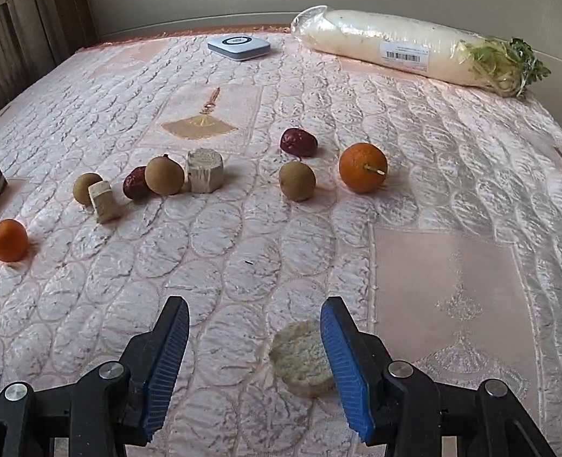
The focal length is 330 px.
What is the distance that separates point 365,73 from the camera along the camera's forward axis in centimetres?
35.9

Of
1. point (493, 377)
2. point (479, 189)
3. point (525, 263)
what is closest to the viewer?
point (493, 377)

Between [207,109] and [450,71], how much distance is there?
0.932 ft

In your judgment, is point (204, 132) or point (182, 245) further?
point (204, 132)

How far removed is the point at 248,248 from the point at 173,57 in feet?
1.26

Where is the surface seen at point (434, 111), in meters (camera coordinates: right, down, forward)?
(0.157, -0.115, 0.298)

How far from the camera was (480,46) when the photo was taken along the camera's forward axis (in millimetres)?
292

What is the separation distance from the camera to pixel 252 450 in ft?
0.39

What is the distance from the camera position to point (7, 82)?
0.49 metres

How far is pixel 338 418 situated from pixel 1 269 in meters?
0.24

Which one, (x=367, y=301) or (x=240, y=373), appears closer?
(x=240, y=373)

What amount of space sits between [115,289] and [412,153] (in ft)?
0.77

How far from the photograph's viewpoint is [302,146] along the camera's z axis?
0.24 meters

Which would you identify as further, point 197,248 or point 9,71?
point 9,71

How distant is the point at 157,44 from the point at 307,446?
600mm

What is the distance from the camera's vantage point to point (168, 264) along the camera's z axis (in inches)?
7.26

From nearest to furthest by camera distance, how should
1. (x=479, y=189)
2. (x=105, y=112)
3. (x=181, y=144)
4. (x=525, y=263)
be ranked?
(x=525, y=263) → (x=479, y=189) → (x=181, y=144) → (x=105, y=112)

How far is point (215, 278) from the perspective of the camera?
178mm

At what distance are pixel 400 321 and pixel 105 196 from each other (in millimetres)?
192

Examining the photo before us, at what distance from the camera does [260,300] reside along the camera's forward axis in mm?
170

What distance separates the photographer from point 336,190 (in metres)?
0.23

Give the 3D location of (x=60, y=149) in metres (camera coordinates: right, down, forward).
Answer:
(-0.220, -0.079, 0.276)

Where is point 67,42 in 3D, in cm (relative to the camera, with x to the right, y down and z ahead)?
(-52.3, -46.9, 61.3)
